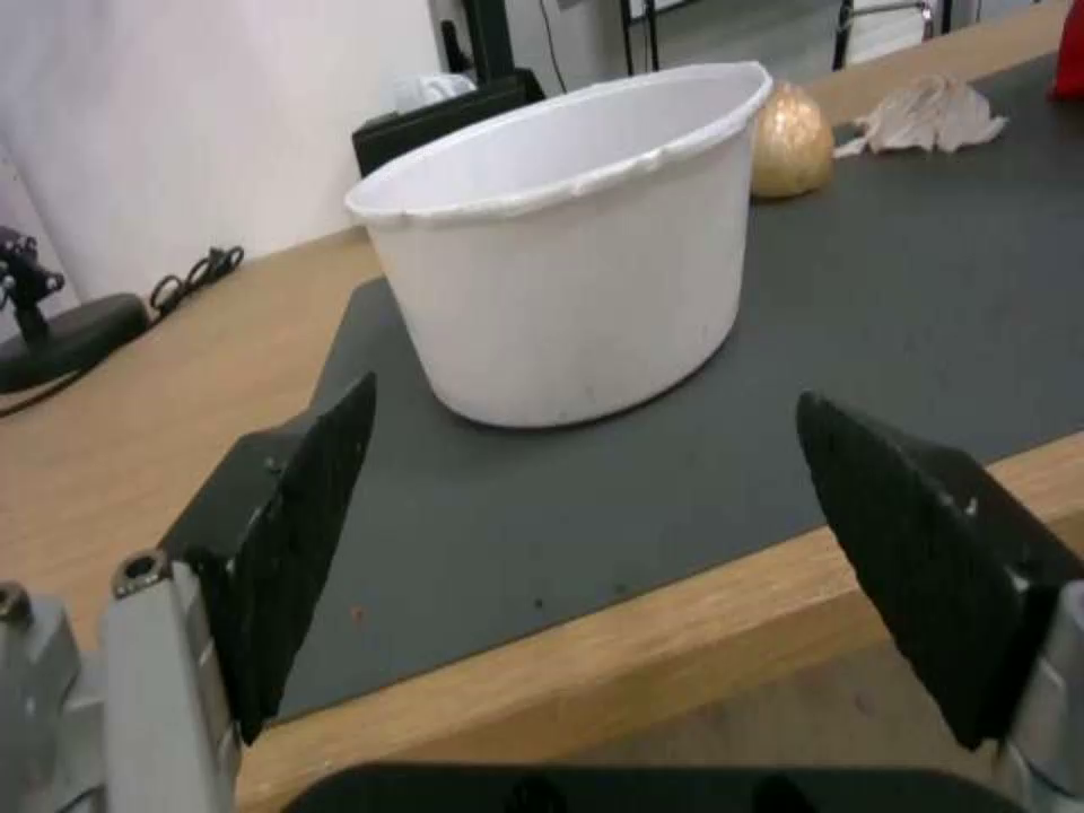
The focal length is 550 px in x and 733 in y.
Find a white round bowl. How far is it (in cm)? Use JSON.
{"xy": [575, 242], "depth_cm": 21.3}
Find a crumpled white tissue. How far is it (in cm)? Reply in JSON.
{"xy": [927, 113], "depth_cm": 44.2}
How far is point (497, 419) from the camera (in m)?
0.267
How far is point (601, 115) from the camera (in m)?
0.386
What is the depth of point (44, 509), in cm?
34.0
